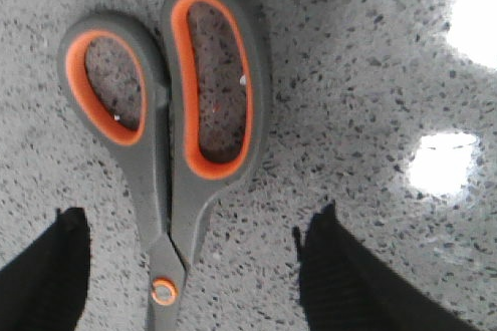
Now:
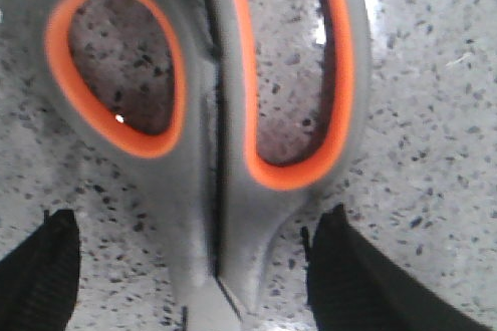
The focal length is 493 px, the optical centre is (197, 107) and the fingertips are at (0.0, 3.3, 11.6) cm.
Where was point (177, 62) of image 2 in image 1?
[142, 85]
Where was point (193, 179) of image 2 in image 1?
[151, 164]
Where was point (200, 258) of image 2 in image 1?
[157, 220]
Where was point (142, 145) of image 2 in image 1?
[122, 137]
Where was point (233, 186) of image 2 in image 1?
[176, 173]
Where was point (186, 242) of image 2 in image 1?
[148, 207]
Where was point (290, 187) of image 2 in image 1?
[213, 178]
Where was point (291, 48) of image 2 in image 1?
[225, 81]
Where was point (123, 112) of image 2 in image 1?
[118, 113]
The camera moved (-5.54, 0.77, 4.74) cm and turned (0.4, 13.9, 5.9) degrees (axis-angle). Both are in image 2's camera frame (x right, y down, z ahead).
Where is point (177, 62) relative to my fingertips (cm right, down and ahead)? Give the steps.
In image 1: (142, 85)
Lens distortion: small
Corrected for the turn = (142, 85) rotated by (-0.4, -13.9, -5.9) degrees = (13, 100)
Parallax in x = 13 − 177 = -164 px
Pixels from centre = 13 − 197 = -184 px
Depth = (focal length × move right − pixels from centre × move ahead) / parallax = (493 × (-5.54) − (-184) × 4.74) / (-164) = (-2731.22 − (-872.16)) / (-164) = -1859.06 / (-164) = 11.3 cm
Right of the camera = (x − centre x) × depth / focal length = (177 − 197) × 11.3 / 493 = -0.5 cm
Down from the camera = (y − centre y) × depth / focal length = (62 − 107) × 11.3 / 493 = -1.0 cm
From the fingertips = (right, down, depth) − fingertips = (-0.5, -1.0, 11.3) − (0.0, 3.3, 11.6) = (-0.5, -4.3, -0.3) cm
Between the fingers? no
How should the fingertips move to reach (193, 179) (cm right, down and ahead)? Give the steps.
In image 1: (151, 164)
Lens distortion: small
Corrected for the turn = (151, 164) rotated by (-0.4, -13.9, -5.9) degrees = (32, 182)
Parallax in x = 32 − 193 = -161 px
Pixels from centre = 32 − 197 = -165 px
Depth = (focal length × move right − pixels from centre × move ahead) / parallax = (493 × (-5.54) − (-165) × 4.74) / (-161) = (-2731.22 − (-782.1)) / (-161) = -1949.12 / (-161) = 12.1 cm
Right of the camera = (x − centre x) × depth / focal length = (193 − 197) × 12.1 / 493 = -0.1 cm
Down from the camera = (y − centre y) × depth / focal length = (179 − 107) × 12.1 / 493 = 1.8 cm
From the fingertips = (right, down, depth) − fingertips = (-0.1, 1.8, 12.1) − (0.0, 3.3, 11.6) = (-0.1, -1.5, 0.5) cm
Between the fingers? maybe
